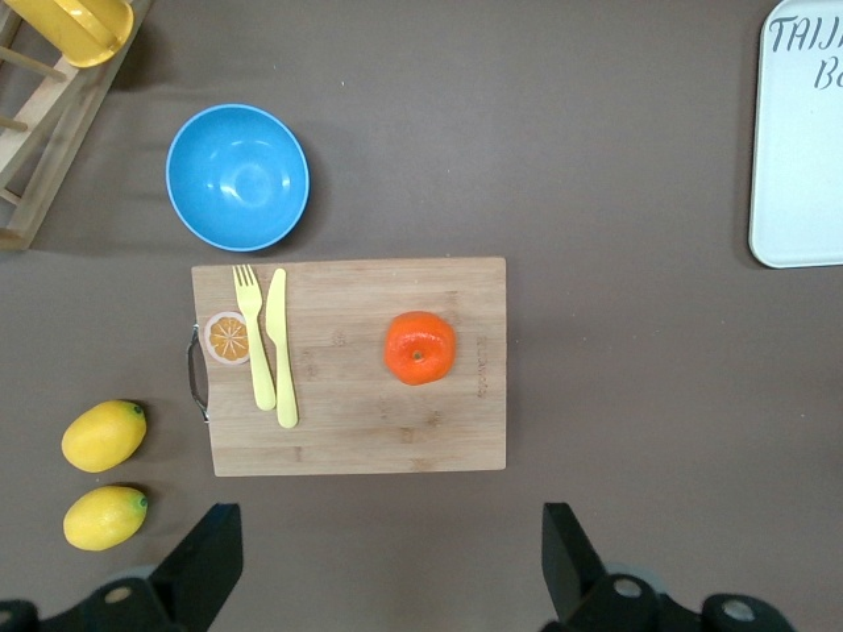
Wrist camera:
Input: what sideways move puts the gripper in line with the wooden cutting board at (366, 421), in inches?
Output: 2.2 to the left
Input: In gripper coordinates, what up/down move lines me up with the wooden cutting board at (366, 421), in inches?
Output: 3.3 down
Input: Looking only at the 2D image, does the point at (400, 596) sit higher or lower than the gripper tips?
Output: lower
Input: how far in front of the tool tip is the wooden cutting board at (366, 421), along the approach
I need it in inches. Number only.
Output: 15.5
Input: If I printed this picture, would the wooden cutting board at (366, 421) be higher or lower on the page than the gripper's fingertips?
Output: higher
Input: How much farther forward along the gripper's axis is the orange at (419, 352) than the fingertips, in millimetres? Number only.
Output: 327
